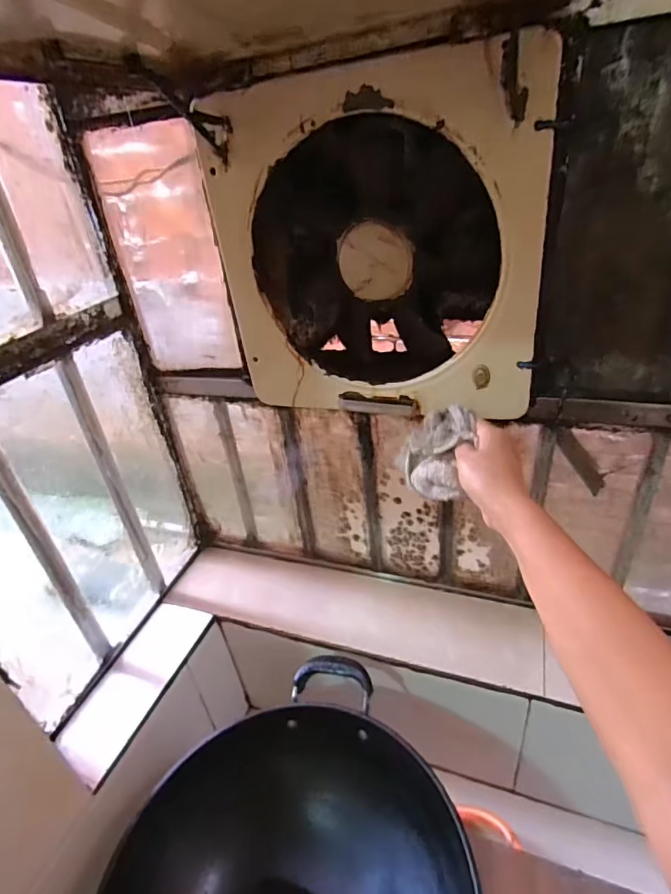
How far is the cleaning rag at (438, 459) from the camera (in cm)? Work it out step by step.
Endpoints: (448, 406), (448, 501)
Real span: about 9.7 cm
Span in pixels = 501 - 406 = 95 px
Focal length: about 480 px
Distance from the camera = focal length * real span / span in pixels = 480 * 9.7 / 95 = 49.0 cm
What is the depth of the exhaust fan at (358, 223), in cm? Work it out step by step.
Endpoints: (402, 51), (402, 411)
Real span: about 37.8 cm
Span in pixels = 411 - 51 = 360 px
Distance from the camera = focal length * real span / span in pixels = 480 * 37.8 / 360 = 50.4 cm
